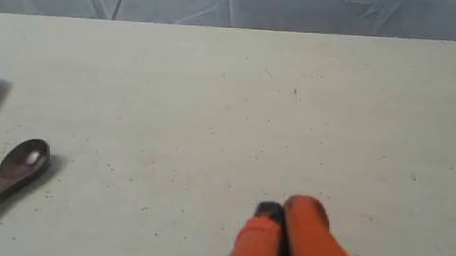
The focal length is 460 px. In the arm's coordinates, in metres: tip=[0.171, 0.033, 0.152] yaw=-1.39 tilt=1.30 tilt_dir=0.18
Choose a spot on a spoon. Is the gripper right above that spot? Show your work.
Spoon: pixel (25, 163)
Going straight down, the gripper lands: below the image
Offset right in the image ≈ -0.221 m
Offset up in the image ≈ 0.231 m
Image right, in the arm's axes = (cos(yaw), sin(yaw)) = (cos(-1.39), sin(-1.39)) = (0.180, -0.984)
Image up, in the arm's axes = (-sin(yaw), cos(yaw)) = (0.984, 0.180)
Move = offset right × image right + offset up × image up = -0.221 × (0.180, -0.984) + 0.231 × (0.984, 0.180) = (0.188, 0.259) m
Goal = tip + move = (0.171, 0.033) + (0.188, 0.259) = (0.359, 0.292) m
Length of the move = √(0.188² + 0.259²) = 0.320 m
Lined up (within 0.02 m)? 0.320 ≥ 0.02, so no
